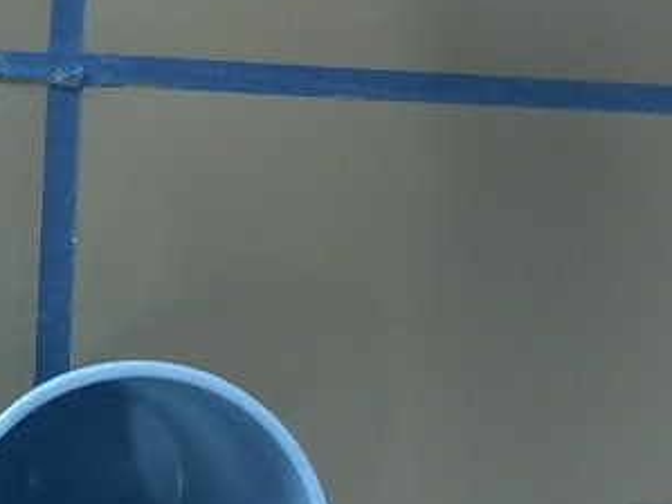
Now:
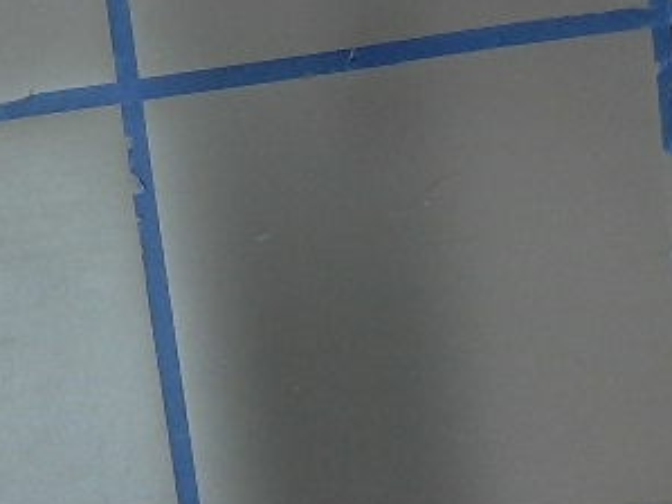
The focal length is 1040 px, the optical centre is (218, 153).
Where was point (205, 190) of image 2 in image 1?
out of view
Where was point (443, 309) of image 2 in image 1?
out of view
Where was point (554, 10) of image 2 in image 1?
out of view
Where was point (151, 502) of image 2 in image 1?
out of view
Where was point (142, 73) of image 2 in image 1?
out of view
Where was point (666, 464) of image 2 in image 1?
out of view
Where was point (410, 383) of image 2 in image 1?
out of view
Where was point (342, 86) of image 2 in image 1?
out of view
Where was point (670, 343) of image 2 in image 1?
out of view
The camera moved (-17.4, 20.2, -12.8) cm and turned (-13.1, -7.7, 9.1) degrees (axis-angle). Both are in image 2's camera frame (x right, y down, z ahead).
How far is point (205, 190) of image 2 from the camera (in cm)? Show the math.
In image 1: out of view, so can't triangulate
Depth: about 47.4 cm
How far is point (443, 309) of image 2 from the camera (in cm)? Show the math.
In image 1: out of view, so can't triangulate
Depth: about 47.9 cm
